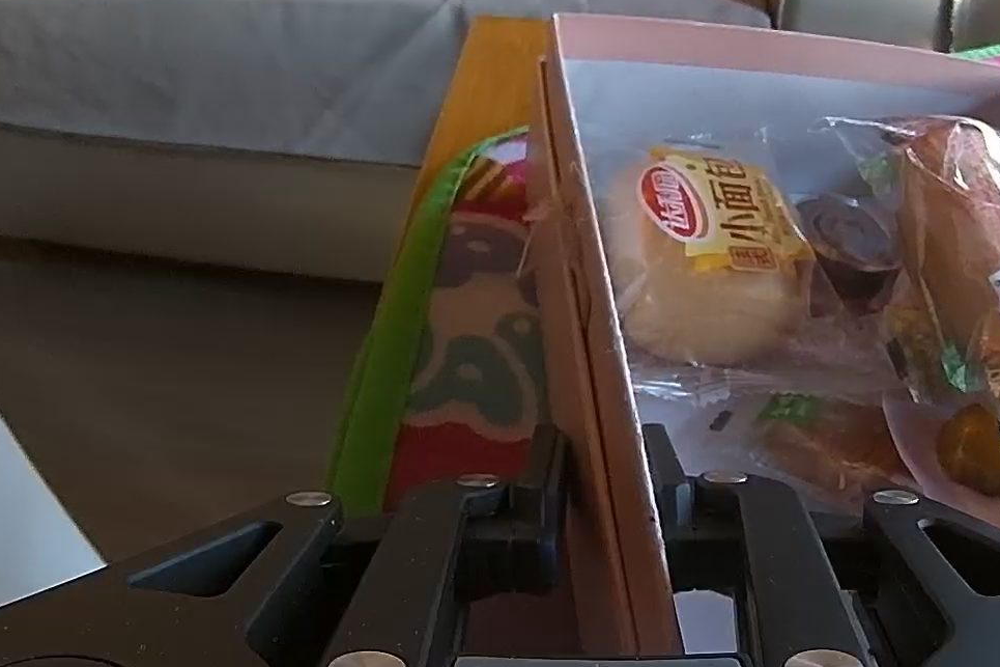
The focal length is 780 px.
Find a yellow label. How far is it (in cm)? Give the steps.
Pixel: (721, 206)
Edges: (642, 203), (792, 219)
Span in the image = sqrt((792 - 642)^2 + (219 - 203)^2) = 151 px
Real span ≈ 4.2 cm
Depth = focal length * real span / span in the image = 780 * 4.2 / 151 = 21.7 cm
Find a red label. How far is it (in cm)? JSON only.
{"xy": [669, 197], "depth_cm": 20.5}
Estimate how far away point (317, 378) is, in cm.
77.9
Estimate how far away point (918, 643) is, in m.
0.069
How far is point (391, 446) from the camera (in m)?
0.190
